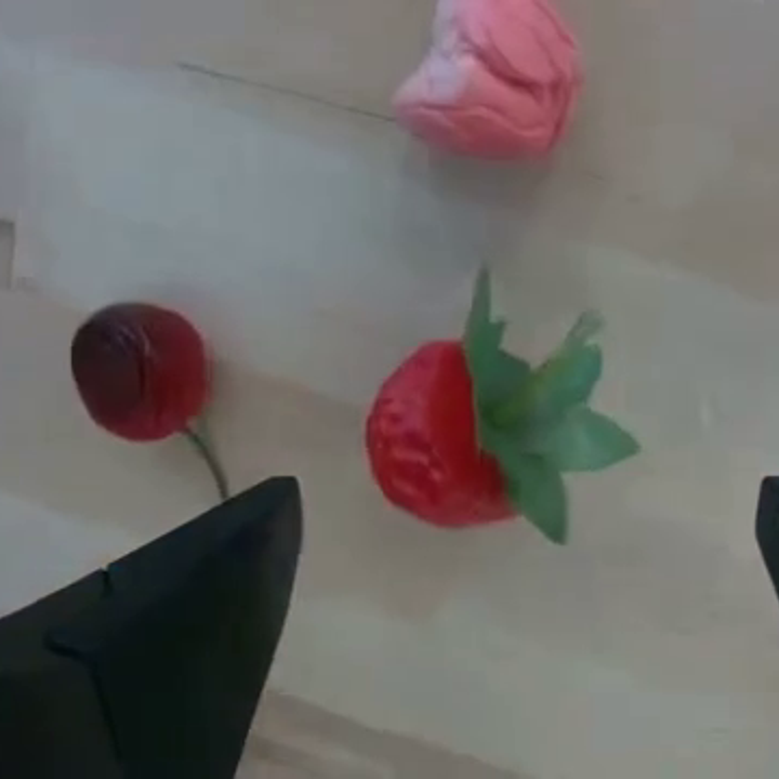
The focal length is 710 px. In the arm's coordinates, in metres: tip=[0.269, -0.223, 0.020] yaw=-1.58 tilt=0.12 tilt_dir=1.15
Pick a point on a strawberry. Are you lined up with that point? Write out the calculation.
Strawberry: pixel (483, 425)
Spot straight below the gripper: (553, 507)
Gap right in the picture ≈ -0.011 m
Gap up in the picture ≈ 0.013 m
Picture right, in the arm's axes = (cos(yaw), sin(yaw)) = (cos(-1.58), sin(-1.58)) = (-0.009, -1.000)
Picture up, in the arm's axes = (-sin(yaw), cos(yaw)) = (1.000, -0.009)
Move = gap right * picture right + gap up * picture up = -0.011 * (-0.009, -1.000) + 0.013 * (1.000, -0.009) = (0.013, 0.011) m
Target = tip + move = (0.269, -0.223) + (0.013, 0.011) = (0.282, -0.212) m
Distance to move = sqrt(0.013^2 + 0.011^2) = 0.017 m
Lined up (within 0.02 m)? 0.017 < 0.02, so yes
